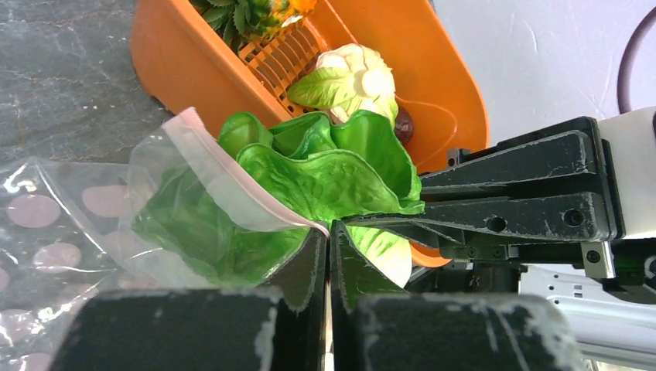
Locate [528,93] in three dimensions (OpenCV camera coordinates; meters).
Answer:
(0.413, -0.198, 0.701)

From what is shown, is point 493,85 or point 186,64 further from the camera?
point 493,85

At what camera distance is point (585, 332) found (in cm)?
66.7

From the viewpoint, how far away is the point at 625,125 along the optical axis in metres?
0.156

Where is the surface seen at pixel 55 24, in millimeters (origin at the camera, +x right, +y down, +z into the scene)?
(-242, -141, 288)

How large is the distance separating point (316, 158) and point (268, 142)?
0.032 metres

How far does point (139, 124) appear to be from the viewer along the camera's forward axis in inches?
12.58

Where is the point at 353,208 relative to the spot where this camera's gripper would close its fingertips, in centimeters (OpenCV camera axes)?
(1.1, -0.8, 0.9)

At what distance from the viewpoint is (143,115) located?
32.3 cm

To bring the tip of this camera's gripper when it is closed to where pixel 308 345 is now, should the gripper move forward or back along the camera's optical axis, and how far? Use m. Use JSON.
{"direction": "back", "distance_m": 0.099}

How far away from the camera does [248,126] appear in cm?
16.2

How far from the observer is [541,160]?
16.2cm

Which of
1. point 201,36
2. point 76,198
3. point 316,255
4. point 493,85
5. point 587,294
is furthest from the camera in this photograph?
point 493,85

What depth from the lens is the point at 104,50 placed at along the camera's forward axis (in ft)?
1.016

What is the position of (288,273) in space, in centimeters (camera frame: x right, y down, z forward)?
(-1.2, 2.3, 8.9)

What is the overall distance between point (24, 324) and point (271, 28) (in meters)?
0.331

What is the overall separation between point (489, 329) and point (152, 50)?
31.5 centimetres

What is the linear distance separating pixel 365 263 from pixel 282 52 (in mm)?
381

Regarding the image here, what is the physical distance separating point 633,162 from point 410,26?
34.7 centimetres

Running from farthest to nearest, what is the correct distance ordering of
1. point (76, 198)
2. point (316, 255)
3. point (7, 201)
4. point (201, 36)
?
1. point (76, 198)
2. point (7, 201)
3. point (201, 36)
4. point (316, 255)

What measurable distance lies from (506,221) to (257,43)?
0.343 meters

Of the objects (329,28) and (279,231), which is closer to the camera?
(279,231)

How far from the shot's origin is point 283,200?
0.156 m

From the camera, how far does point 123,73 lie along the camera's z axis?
0.317m

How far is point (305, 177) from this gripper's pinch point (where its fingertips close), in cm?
2.5

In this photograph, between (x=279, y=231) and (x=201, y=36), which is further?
(x=201, y=36)

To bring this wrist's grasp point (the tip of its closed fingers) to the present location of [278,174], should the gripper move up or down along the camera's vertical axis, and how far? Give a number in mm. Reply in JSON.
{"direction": "up", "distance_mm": 24}
